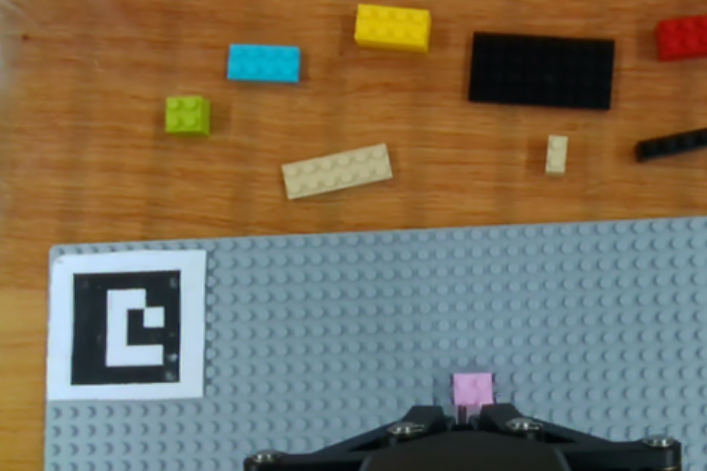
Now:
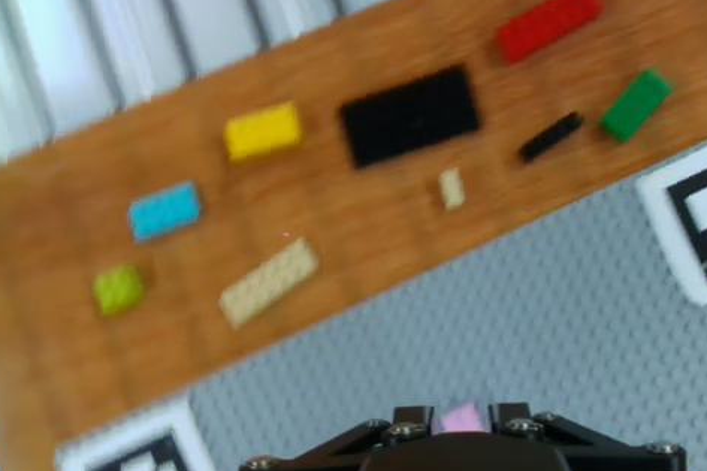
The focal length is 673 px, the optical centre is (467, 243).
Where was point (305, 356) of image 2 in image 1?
[341, 259]
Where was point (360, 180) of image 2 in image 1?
[468, 112]
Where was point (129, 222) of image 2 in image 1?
[225, 60]
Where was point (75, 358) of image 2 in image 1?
[113, 167]
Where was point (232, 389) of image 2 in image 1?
[257, 259]
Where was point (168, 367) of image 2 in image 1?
[200, 214]
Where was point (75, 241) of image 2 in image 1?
[166, 57]
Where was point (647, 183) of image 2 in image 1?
out of view
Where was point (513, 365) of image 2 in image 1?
[546, 354]
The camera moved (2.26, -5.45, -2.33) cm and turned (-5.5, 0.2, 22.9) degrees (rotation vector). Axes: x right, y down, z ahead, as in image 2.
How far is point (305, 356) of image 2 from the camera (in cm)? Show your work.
Same point in image 1: (341, 259)
Lens distortion: small
With the camera's turn undone = (341, 259) rotated by (5.5, -0.2, -22.9) degrees = (342, 244)
Disparity in y = 244 − 356 = -112 px
Pixels from centre = 244 − 243 = 1 px
Depth = (focal length × move down − pixels from centre × move ahead) ÷ disparity = (673 × (-5.45) − 1 × (-2.33)) ÷ (-112) = (-3667.85 − (-2.33)) ÷ (-112) = -3665.52 ÷ (-112) = 32.7 cm
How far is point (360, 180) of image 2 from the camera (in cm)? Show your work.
Same point in image 1: (468, 112)
Lens distortion: small
With the camera's turn undone = (468, 112) rotated by (5.5, -0.2, -22.9) degrees = (401, 56)
Disparity in y = 56 − 180 = -124 px
Pixels from centre = 56 − 243 = -187 px
Depth = (focal length × move down − pixels from centre × move ahead) ÷ disparity = (673 × (-5.45) − (-187) × (-2.33)) ÷ (-124) = (-3667.85 − 435.71) ÷ (-124) = -4103.56 ÷ (-124) = 33.1 cm
